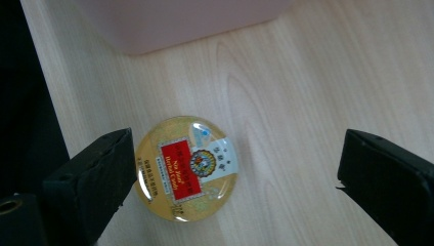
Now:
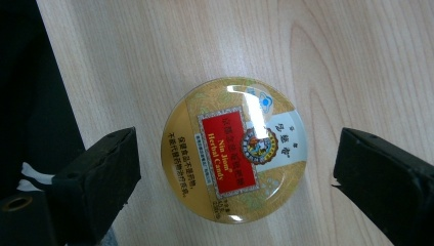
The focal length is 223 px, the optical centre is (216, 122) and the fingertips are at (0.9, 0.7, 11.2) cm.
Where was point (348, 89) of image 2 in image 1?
[272, 120]
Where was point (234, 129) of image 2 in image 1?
[183, 153]
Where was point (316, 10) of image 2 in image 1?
[245, 65]
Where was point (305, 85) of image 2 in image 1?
[240, 118]
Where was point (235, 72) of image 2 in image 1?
[189, 111]
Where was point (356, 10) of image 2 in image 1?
[273, 64]
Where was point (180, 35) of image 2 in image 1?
[147, 86]
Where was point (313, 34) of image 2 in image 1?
[244, 82]
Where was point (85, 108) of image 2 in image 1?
[75, 142]
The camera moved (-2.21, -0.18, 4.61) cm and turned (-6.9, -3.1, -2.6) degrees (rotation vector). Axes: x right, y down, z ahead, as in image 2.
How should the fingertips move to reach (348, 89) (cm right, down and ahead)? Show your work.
Match in image 1: (272, 120)
Lens distortion: small
Without the rotation = (272, 120) rotated by (6.9, 3.1, 2.6) degrees = (286, 96)
Parallax in x = 286 − 348 = -62 px
Pixels from centre = 286 − 216 = 70 px
Depth = (focal length × move right − pixels from centre × move ahead) ÷ parallax = (223 × (-2.21) − 70 × 4.61) ÷ (-62) = (-492.83 − 322.7) ÷ (-62) = -815.53 ÷ (-62) = 13.2 cm
Right of the camera = (x − centre x) × depth ÷ focal length = (348 − 216) × 13.2 ÷ 223 = 7.8 cm
Down from the camera = (y − centre y) × depth ÷ focal length = (89 − 122) × 13.2 ÷ 223 = -2.0 cm
Offset = (right, down, depth) − fingertips = (7.8, -2.0, 13.2) − (0.9, 0.7, 11.2) = (6.9, -2.7, 2.0) cm
Between the fingers? no
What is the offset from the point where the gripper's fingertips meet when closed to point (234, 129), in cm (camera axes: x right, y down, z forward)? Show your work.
Match in image 1: (183, 153)
Lens distortion: small
Without the rotation = (183, 153) rotated by (6.9, 3.1, 2.6) degrees = (195, 125)
Parallax in x = 195 − 234 = -39 px
Pixels from centre = 195 − 216 = -21 px
Depth = (focal length × move right − pixels from centre × move ahead) ÷ parallax = (223 × (-2.21) − (-21) × 4.61) ÷ (-39) = (-492.83 − (-96.81)) ÷ (-39) = -396.02 ÷ (-39) = 10.2 cm
Right of the camera = (x − centre x) × depth ÷ focal length = (234 − 216) × 10.2 ÷ 223 = 0.8 cm
Down from the camera = (y − centre y) × depth ÷ focal length = (129 − 122) × 10.2 ÷ 223 = 0.3 cm
Offset = (right, down, depth) − fingertips = (0.8, 0.3, 10.2) − (0.9, 0.7, 11.2) = (-0.1, -0.4, -1.0) cm
Between the fingers? yes
